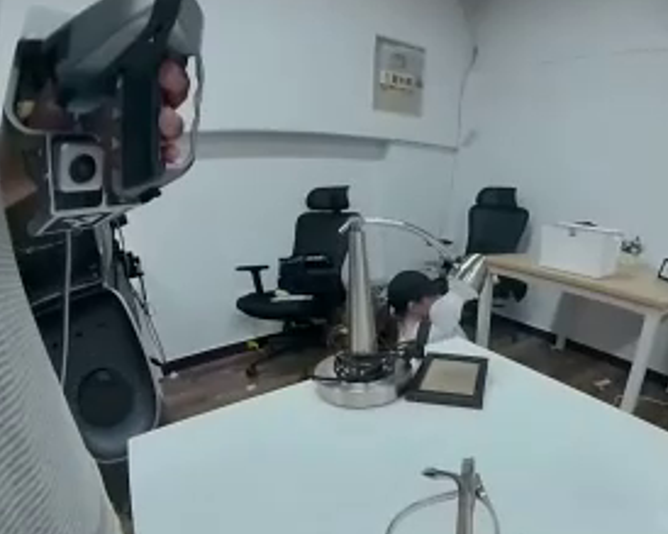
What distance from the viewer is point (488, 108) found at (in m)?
2.81

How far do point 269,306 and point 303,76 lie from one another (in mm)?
1493

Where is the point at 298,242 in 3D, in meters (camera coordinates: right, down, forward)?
(-0.240, -0.167, 2.664)

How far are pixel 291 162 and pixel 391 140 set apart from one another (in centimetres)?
78.9

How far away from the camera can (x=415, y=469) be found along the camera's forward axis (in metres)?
0.34

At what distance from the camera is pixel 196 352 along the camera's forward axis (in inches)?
97.61

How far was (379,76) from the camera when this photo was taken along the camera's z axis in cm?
271.4

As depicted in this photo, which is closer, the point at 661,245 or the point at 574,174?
the point at 661,245

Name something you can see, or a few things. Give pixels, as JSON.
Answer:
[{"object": "glasses", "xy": [459, 515]}]

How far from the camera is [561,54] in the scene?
2209 mm

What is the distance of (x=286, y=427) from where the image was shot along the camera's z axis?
451 millimetres

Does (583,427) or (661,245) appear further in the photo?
(661,245)

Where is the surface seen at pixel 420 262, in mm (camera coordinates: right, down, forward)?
(719, -59, 3134)

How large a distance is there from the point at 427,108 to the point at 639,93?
1.56m

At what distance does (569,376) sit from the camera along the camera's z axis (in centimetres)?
192.1

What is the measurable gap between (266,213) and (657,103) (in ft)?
8.22

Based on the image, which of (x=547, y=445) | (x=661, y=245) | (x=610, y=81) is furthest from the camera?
(x=610, y=81)

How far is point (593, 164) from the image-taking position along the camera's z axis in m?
2.04
